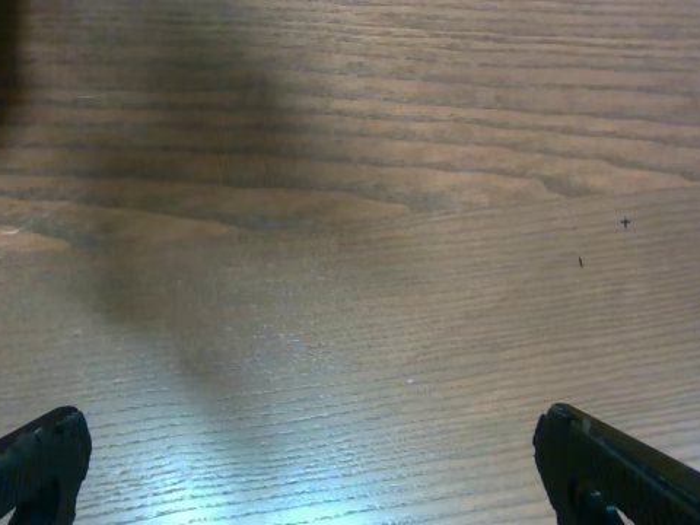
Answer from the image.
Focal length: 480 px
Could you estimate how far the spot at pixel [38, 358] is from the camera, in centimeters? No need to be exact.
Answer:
Estimated at 19cm.
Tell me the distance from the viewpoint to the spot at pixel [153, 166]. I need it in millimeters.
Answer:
Around 213mm.
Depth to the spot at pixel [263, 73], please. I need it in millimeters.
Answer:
231mm or so.
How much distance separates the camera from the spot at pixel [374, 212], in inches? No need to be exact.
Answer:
Roughly 9in.
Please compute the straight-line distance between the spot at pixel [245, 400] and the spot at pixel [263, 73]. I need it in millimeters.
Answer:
Estimated: 158mm.
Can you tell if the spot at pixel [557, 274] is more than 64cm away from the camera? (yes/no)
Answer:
No
